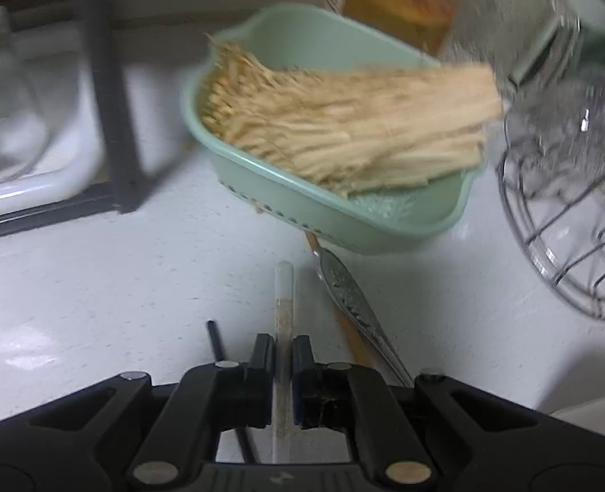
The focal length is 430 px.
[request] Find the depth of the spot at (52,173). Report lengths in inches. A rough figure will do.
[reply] It's about 7 inches away.
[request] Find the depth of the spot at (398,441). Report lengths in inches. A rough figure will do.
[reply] It's about 3 inches away.
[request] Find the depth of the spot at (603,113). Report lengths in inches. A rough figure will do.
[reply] It's about 8 inches away.
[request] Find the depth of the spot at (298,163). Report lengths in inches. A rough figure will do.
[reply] It's about 8 inches away.
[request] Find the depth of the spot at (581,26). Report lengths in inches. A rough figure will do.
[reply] It's about 10 inches away.
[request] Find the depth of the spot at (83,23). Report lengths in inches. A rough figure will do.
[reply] It's about 4 inches away.
